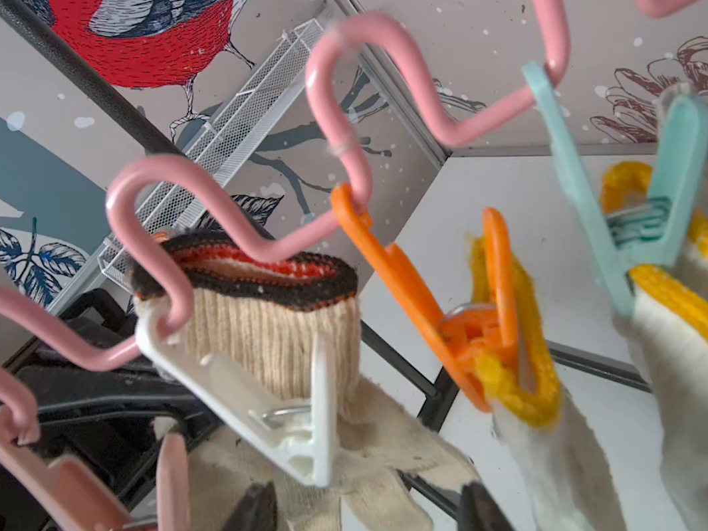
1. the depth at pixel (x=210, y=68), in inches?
Roughly 27.3 in.
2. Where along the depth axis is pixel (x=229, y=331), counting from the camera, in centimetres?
Roughly 13.2 cm.
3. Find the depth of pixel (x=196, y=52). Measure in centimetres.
Roughly 68.0 cm.
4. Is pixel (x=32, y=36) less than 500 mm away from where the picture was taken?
Yes.
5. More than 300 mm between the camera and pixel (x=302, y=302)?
No.
